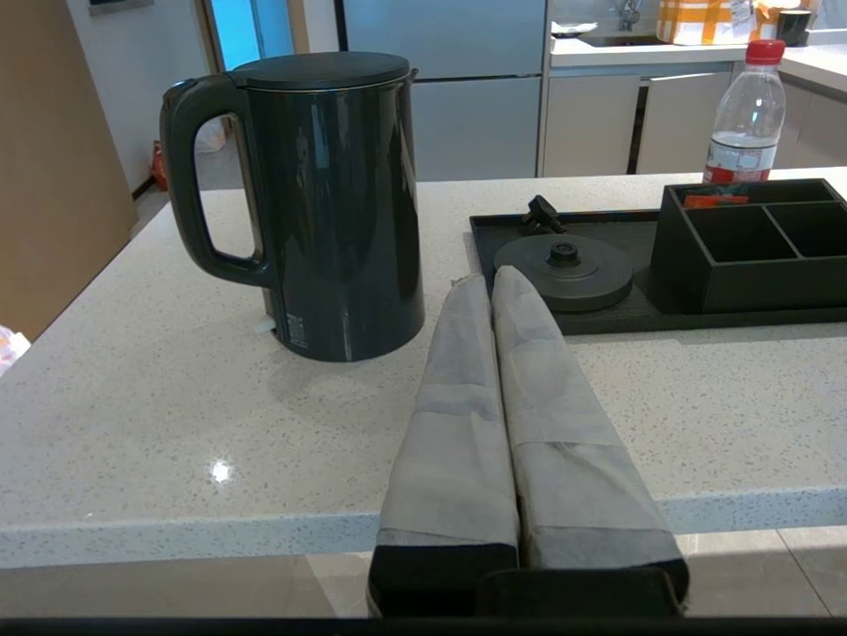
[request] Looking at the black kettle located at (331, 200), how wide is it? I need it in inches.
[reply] 7.0 inches
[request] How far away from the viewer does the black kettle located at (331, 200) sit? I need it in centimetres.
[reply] 41.6 centimetres
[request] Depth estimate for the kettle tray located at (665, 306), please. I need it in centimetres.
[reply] 54.7 centimetres
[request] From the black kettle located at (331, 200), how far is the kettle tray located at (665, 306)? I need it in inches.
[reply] 13.0 inches
